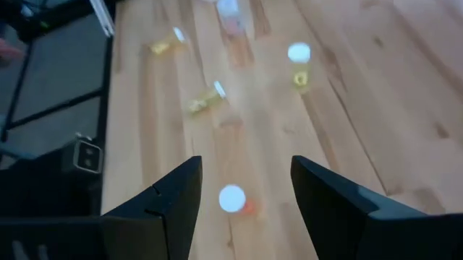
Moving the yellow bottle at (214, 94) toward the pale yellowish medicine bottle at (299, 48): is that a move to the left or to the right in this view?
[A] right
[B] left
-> A
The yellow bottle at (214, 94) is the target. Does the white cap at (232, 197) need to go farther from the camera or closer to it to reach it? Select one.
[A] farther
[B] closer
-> A
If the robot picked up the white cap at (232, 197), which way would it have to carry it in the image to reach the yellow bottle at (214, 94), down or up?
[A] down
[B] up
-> B
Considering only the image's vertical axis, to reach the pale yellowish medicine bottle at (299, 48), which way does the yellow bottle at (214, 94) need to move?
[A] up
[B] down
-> A
